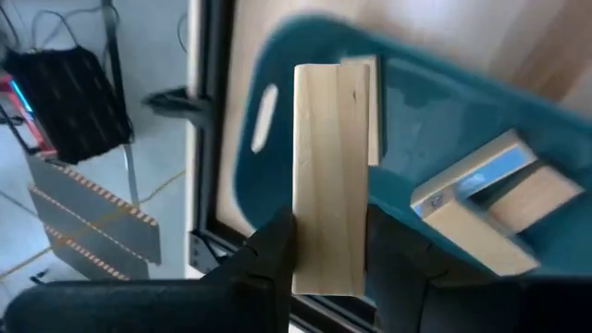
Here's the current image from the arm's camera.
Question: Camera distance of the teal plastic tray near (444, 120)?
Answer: I'd estimate 7.9 in.

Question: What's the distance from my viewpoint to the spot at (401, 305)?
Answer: Approximately 3.0 in.

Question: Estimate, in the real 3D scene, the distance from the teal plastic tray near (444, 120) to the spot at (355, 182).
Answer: About 5.4 in, straight-line.

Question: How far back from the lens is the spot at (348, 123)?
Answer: 3.7 in or so.

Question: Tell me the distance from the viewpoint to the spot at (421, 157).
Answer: Roughly 8.6 in.

